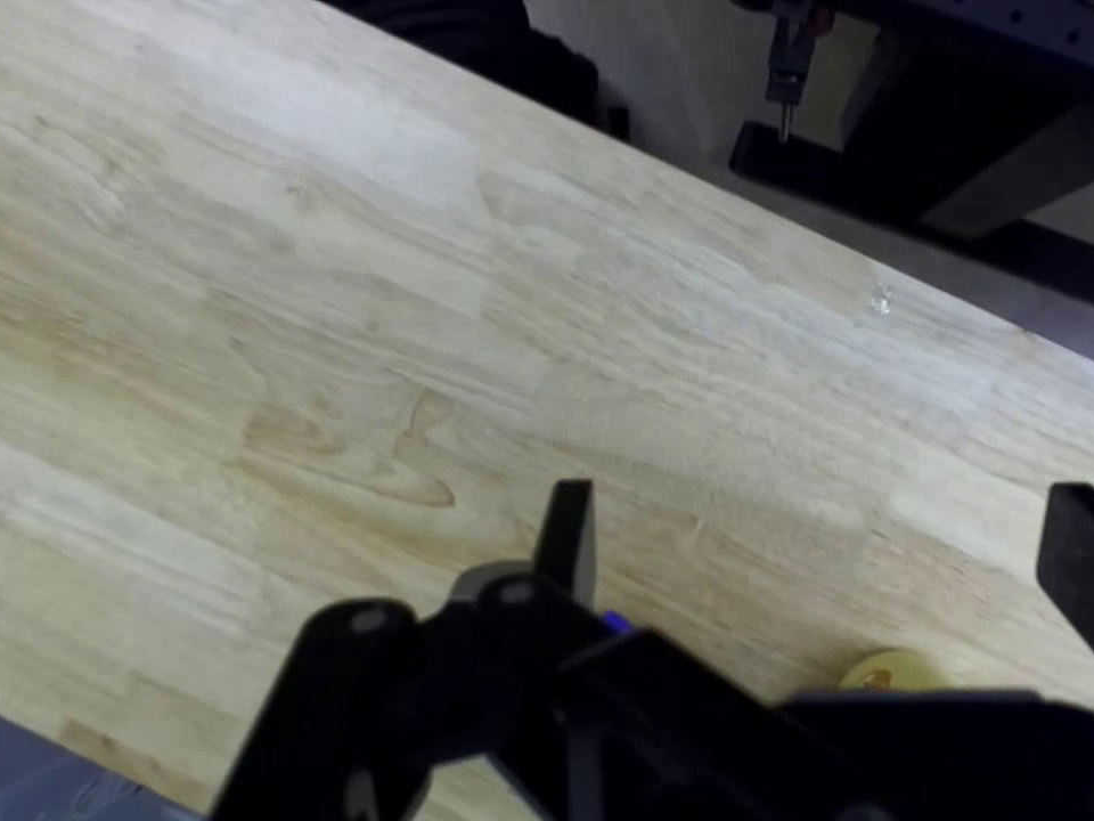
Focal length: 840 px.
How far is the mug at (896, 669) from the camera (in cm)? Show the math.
Actual span ≈ 5.6 cm
Opposite edges: (848, 669), (939, 669)
Apparent span = 939 - 848 = 91 px
Distance = focal length * actual span / apparent span = 840 * 5.6 / 91 = 51.7 cm
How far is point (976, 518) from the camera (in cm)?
51.8
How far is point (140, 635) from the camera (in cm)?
55.6
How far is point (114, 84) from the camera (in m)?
0.538
